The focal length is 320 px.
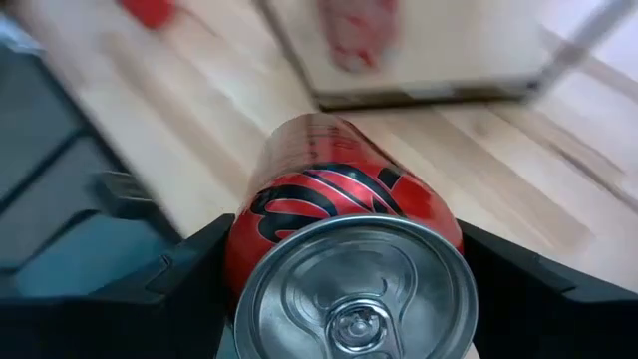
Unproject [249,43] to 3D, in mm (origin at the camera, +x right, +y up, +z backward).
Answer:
(-80, 159, -384)

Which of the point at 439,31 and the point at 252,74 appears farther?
the point at 252,74

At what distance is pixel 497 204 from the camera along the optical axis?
0.290m

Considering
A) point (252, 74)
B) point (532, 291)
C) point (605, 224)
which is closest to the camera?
point (532, 291)

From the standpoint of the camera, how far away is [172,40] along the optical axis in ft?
1.347

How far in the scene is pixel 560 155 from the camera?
287 mm

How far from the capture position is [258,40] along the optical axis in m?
0.382

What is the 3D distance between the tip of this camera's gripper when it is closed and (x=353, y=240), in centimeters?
4.0

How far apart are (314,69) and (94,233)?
1.035 feet

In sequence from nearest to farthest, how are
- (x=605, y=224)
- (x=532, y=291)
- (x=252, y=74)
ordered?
1. (x=532, y=291)
2. (x=605, y=224)
3. (x=252, y=74)

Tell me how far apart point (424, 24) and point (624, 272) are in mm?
266

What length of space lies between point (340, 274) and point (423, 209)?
0.96 inches

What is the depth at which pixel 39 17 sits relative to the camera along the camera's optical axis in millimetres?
479

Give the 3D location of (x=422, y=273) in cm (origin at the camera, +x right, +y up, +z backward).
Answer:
(2.4, -2.2, -7.3)

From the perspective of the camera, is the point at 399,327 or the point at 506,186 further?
the point at 506,186

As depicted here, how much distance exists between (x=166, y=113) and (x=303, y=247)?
378 millimetres

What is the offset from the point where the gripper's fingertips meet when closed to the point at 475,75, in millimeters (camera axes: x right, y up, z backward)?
(124, 105, -165)

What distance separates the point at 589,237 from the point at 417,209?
288 millimetres

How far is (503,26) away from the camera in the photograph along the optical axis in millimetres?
277

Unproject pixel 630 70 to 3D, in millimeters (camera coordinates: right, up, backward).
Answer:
(282, 96, -288)

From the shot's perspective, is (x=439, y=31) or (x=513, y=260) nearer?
(x=513, y=260)

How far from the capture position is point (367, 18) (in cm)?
25.5

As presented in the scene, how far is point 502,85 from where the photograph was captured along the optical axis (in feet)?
0.910

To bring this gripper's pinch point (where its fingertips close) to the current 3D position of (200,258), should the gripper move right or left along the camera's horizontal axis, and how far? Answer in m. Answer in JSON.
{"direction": "left", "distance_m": 0.037}

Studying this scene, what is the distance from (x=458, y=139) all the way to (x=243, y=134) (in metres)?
0.223

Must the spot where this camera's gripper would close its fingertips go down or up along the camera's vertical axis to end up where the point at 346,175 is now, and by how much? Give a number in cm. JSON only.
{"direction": "up", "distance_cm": 1.9}

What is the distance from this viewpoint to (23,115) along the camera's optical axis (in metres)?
0.443
